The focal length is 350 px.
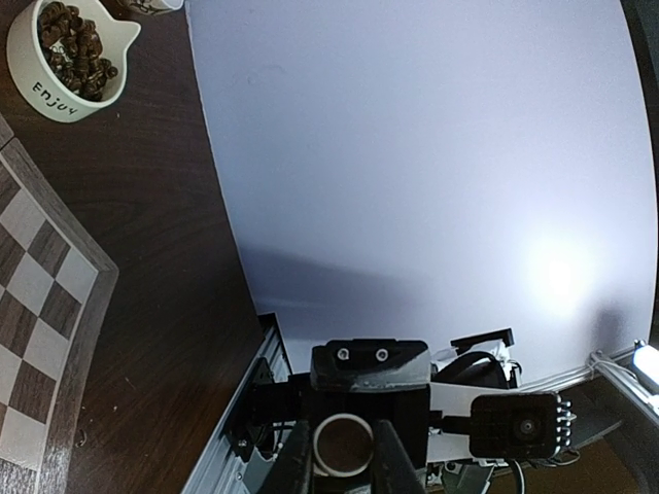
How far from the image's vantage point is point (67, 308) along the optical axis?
18.8 cm

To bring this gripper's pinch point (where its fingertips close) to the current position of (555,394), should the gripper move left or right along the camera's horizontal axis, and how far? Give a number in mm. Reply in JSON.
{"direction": "right", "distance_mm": 112}

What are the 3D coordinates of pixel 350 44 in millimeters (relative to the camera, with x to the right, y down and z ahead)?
(21, -393, 559)

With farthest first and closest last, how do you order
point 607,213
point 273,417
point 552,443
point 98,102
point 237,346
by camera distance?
point 607,213 → point 237,346 → point 273,417 → point 98,102 → point 552,443

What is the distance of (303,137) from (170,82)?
0.854 feet

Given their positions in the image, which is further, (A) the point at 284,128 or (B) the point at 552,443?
(A) the point at 284,128

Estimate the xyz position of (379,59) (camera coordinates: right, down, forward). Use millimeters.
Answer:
(74, -363, 563)

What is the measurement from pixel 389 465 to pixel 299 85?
0.64m

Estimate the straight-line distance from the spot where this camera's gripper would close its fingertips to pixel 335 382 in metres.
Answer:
0.03

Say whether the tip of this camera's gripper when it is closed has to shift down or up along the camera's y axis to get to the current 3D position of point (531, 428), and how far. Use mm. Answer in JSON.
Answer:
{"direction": "down", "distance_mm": 37}

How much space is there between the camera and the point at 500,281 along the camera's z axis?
65.4cm

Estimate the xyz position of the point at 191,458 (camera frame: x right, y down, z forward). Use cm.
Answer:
(-16.0, 21.8, 30.9)

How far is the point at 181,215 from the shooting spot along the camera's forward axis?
0.42 meters

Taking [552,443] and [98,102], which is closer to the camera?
[552,443]

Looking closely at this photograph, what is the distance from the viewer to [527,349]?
0.69 m

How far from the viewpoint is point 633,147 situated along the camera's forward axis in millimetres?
561

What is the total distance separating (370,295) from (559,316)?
0.44 metres

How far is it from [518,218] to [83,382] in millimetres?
707

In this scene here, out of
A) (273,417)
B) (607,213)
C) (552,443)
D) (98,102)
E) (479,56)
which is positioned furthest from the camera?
(607,213)

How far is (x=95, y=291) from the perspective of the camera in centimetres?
22.0

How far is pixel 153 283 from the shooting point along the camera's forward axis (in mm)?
335

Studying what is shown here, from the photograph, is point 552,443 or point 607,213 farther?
point 607,213

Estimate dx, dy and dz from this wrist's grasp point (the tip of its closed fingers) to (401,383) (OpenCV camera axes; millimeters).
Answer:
(27, 5, 56)

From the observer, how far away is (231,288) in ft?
1.76

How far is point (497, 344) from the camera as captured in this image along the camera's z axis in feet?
1.42

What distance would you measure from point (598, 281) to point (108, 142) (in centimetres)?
91.8

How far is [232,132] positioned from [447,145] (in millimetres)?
405
